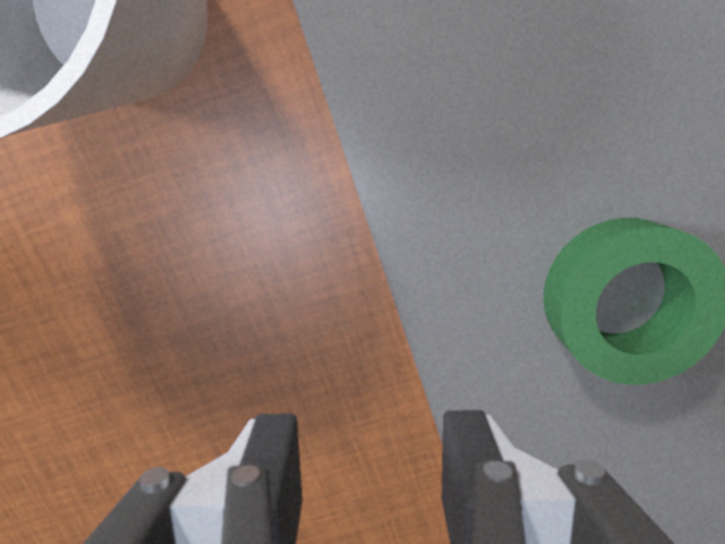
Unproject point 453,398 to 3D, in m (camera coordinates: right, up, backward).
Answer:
(0.035, -0.049, -0.202)

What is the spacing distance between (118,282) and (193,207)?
0.133 feet

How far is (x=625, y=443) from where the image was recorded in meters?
0.206

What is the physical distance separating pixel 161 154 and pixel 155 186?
0.037 ft

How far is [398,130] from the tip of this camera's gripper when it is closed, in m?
0.109

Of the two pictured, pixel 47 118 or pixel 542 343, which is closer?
pixel 47 118

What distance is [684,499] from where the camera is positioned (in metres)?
0.212

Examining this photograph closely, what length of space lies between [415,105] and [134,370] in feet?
0.467

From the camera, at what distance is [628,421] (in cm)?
20.3

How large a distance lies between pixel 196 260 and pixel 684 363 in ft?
0.563

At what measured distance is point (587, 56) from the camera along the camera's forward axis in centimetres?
16.9

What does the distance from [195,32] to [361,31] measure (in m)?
0.051

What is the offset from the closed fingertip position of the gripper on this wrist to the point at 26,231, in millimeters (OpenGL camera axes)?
(-122, 53, -77)

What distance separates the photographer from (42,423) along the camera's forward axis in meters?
0.208

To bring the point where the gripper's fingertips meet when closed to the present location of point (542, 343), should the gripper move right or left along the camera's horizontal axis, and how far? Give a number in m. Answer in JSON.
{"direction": "right", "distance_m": 0.065}

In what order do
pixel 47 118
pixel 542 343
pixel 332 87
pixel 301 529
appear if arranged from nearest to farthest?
1. pixel 47 118
2. pixel 332 87
3. pixel 542 343
4. pixel 301 529

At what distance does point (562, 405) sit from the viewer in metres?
0.202

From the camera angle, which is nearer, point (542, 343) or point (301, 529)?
point (542, 343)

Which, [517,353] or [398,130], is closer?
[398,130]

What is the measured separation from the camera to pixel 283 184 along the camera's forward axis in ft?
0.594

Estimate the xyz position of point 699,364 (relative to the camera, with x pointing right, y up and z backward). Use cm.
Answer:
(12.6, -3.4, -19.6)

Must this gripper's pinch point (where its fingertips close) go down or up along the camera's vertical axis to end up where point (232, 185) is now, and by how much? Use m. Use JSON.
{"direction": "up", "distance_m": 0.069}

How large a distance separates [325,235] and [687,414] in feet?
0.506

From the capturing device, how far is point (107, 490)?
216 mm

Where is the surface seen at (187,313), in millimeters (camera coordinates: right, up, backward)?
(-65, -15, -194)

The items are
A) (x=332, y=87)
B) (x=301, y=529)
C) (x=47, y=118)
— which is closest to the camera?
(x=47, y=118)

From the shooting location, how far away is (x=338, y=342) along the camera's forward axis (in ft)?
0.644
